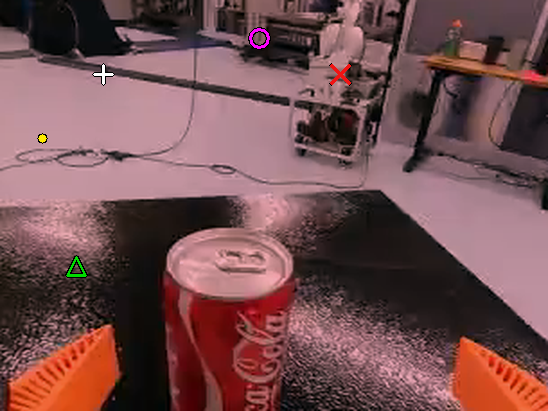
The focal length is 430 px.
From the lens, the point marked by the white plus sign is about 4.5 meters away.
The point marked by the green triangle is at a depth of 0.4 meters.
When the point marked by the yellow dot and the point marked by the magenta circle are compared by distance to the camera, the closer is the point marked by the yellow dot.
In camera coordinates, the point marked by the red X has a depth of 2.8 meters.
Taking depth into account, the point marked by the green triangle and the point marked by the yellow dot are 2.8 meters apart.
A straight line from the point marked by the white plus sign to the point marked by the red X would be 2.8 meters long.
